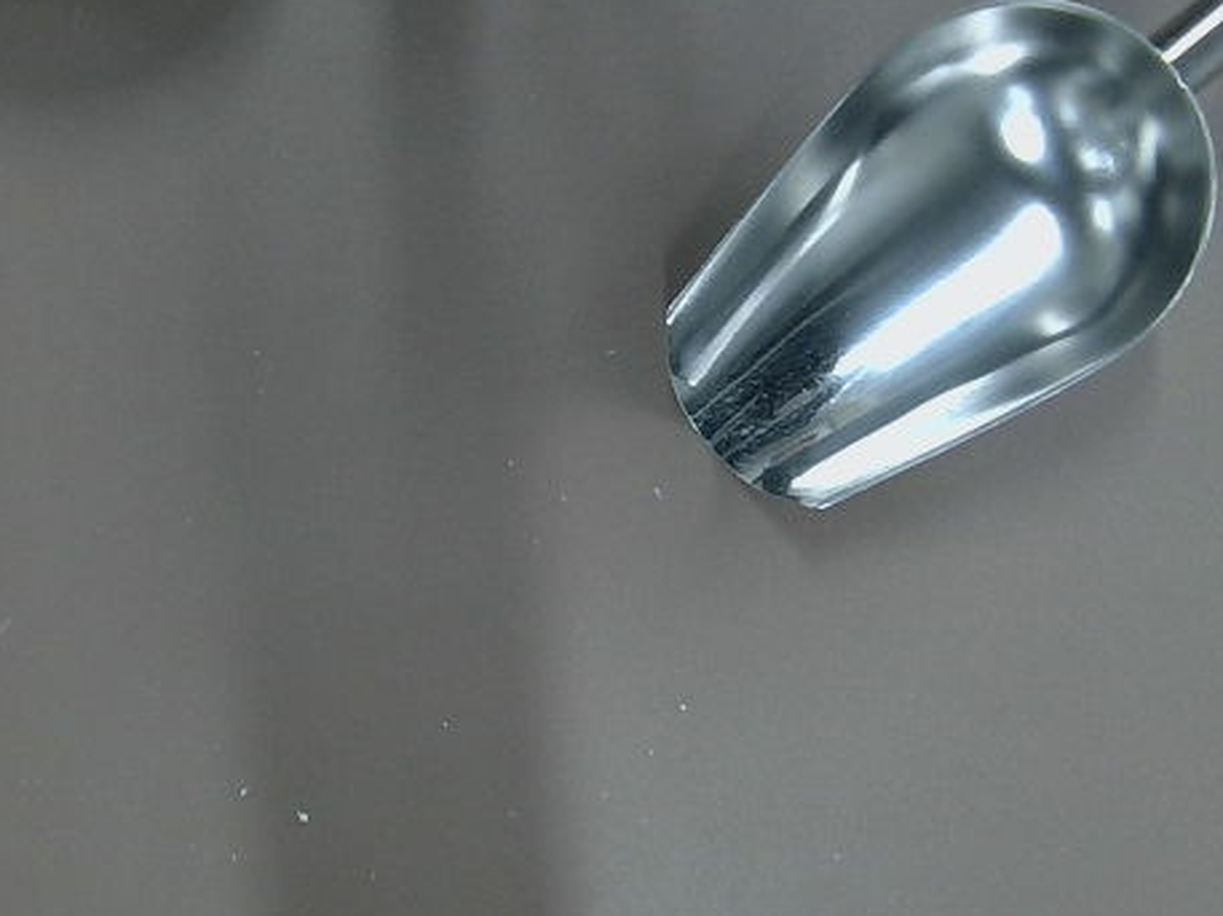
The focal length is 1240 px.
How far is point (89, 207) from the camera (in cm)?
37.1
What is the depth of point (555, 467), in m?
0.362
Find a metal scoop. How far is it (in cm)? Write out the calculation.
Pixel: (991, 220)
Opposite edges: (947, 23), (1192, 267)
Apparent size = sqrt((1192 - 947)^2 + (267 - 23)^2) = 346 px
Physical size: about 8.8 cm
Depth = focal length * physical size / apparent size = 1240 * 8.8 / 346 = 31.5 cm
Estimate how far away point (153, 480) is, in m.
0.372
